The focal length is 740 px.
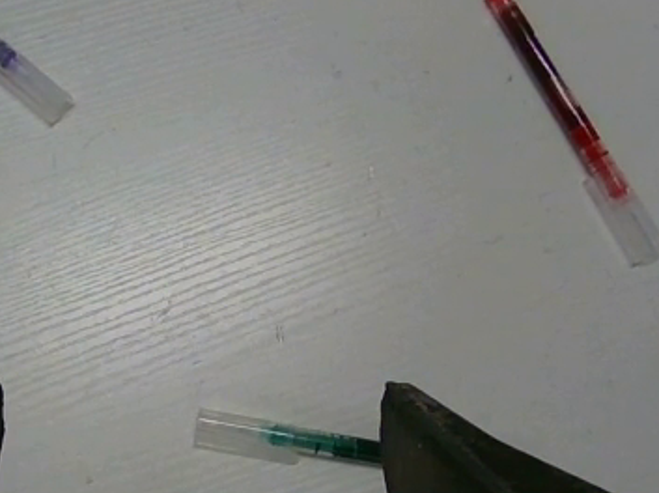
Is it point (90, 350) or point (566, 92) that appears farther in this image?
point (566, 92)

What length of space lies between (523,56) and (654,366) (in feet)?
0.495

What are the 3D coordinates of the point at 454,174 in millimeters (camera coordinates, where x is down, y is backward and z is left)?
(-31, -343, -54)

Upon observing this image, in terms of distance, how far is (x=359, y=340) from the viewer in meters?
0.314

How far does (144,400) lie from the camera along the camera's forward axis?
0.949 feet

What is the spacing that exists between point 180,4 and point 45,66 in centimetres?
6.7

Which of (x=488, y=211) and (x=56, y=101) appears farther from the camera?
(x=488, y=211)

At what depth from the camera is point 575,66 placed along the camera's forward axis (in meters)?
0.369

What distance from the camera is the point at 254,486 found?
0.950 ft

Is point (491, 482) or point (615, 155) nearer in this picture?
point (491, 482)

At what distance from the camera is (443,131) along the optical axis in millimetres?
347

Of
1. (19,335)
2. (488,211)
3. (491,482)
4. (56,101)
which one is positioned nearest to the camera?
(491,482)

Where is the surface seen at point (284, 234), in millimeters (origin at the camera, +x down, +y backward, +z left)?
(-5, -320, 20)

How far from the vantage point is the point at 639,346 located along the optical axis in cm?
33.8

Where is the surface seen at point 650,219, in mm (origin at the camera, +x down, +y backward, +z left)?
(-11, -355, -142)

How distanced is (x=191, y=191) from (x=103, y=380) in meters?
0.089

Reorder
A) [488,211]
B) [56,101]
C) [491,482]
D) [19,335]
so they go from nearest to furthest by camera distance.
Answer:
1. [491,482]
2. [19,335]
3. [56,101]
4. [488,211]

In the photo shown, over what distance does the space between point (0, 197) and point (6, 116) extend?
0.037m

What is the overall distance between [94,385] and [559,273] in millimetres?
207

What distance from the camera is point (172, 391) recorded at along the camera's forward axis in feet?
0.960

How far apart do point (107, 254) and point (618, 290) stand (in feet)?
0.734

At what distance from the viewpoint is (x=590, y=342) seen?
0.335 metres

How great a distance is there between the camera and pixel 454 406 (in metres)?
0.315
